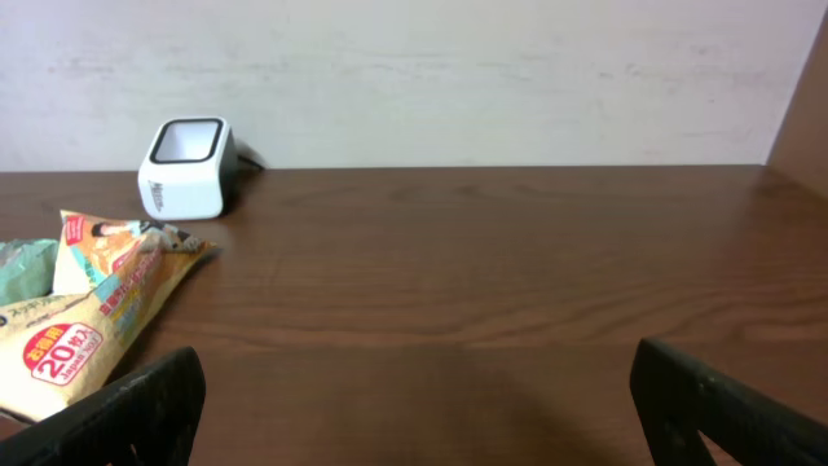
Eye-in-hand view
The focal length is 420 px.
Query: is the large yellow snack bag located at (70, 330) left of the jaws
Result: yes
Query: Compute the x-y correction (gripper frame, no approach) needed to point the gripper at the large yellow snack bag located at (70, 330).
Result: left 0.217 m, then down 0.096 m
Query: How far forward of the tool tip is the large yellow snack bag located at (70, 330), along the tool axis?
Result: about 0.140 m
